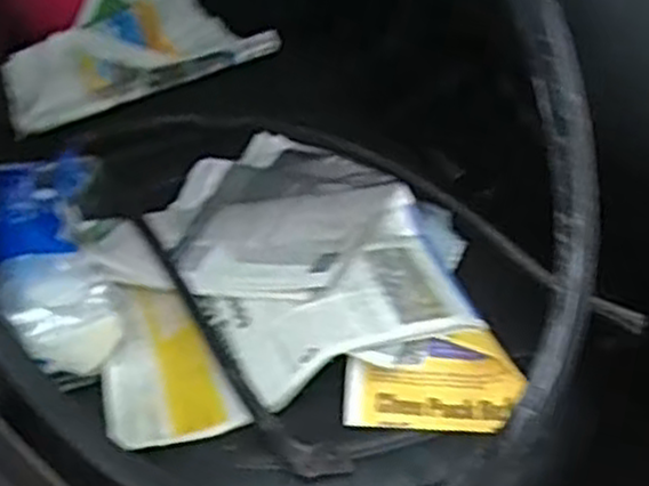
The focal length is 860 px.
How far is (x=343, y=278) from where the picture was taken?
655 millimetres

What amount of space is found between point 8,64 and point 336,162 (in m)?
0.365

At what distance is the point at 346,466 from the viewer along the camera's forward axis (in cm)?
56.7

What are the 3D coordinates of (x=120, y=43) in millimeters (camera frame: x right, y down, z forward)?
(-235, -230, 1020)

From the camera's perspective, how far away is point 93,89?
102.3cm

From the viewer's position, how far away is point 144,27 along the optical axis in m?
1.080

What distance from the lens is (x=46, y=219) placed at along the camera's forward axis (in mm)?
690

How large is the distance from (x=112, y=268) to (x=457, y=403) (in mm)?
299

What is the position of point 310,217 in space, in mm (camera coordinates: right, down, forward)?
(-11, -21, 695)

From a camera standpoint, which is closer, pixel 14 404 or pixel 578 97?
pixel 578 97

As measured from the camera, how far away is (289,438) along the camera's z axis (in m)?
0.579

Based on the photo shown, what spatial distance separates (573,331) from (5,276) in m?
0.404

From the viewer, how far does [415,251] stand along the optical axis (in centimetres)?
69.6

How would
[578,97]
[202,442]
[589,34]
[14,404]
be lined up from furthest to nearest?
[589,34] > [202,442] > [14,404] > [578,97]

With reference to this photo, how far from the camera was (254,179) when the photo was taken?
807 mm

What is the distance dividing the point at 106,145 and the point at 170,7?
0.282 m

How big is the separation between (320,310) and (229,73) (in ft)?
1.637

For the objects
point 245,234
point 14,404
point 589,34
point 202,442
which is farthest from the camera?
point 589,34

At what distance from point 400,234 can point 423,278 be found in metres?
0.060

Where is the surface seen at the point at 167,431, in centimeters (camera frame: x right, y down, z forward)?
(-11.0, 13.3, 61.5)

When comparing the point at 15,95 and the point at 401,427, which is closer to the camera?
the point at 401,427

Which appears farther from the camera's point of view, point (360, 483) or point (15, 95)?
point (15, 95)

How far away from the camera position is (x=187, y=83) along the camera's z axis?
999 millimetres
